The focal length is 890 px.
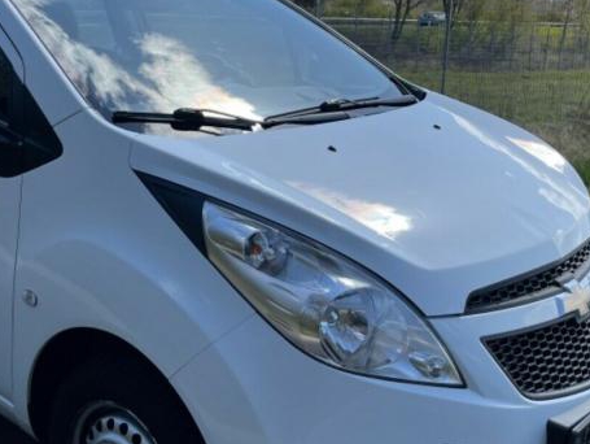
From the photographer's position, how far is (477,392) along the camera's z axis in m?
2.14

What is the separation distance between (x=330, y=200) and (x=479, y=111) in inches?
62.2

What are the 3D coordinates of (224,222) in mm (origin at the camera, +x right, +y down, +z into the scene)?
(-176, 1, 2205)

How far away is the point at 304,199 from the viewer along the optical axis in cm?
226

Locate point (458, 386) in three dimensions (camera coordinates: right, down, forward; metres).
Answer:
(0.37, 0.38, 2.13)

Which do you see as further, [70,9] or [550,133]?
[550,133]

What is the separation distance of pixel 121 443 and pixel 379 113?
4.69 feet

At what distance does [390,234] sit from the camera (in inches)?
88.0

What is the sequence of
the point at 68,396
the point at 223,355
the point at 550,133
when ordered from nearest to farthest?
the point at 223,355, the point at 68,396, the point at 550,133

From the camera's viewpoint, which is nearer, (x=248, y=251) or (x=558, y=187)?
(x=248, y=251)

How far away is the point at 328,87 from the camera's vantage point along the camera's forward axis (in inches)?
130

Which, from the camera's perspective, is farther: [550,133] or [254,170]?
[550,133]

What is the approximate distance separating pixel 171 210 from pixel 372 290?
549 millimetres

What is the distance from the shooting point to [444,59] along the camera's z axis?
12.8m

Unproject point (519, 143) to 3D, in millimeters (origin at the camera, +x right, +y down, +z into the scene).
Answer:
(785, -280, 3211)

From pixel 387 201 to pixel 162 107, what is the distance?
767mm

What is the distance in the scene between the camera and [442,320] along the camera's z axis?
215 centimetres

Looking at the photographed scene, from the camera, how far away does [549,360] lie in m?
2.34

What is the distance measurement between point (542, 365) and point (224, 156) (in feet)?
3.19

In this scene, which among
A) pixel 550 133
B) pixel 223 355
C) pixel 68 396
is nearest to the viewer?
pixel 223 355

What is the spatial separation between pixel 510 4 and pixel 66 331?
19169mm

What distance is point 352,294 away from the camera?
2122 mm

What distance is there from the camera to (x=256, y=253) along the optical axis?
2163mm
